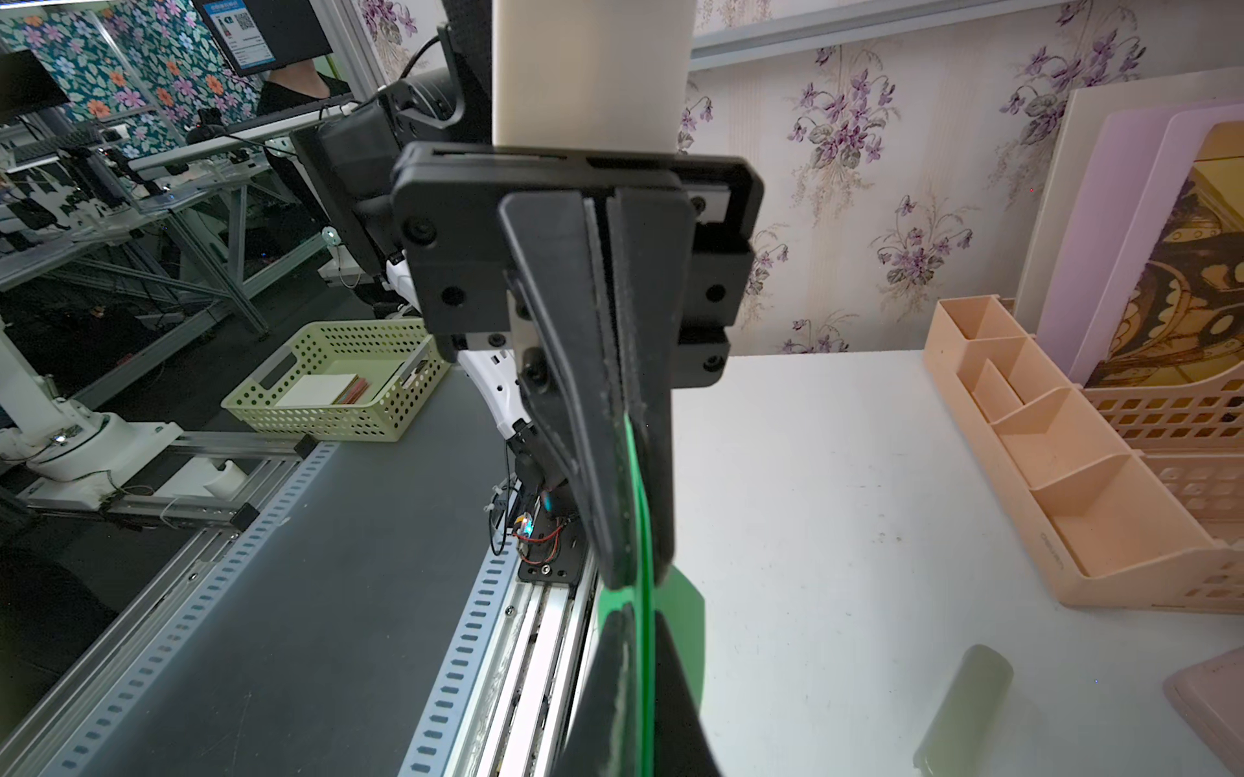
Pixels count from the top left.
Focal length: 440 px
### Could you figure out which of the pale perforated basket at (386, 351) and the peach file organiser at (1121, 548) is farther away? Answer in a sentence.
It would be the pale perforated basket.

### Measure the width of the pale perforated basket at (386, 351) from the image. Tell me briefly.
About 31.3 centimeters across.

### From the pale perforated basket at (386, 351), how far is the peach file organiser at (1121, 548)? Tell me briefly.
About 100.4 centimeters apart.

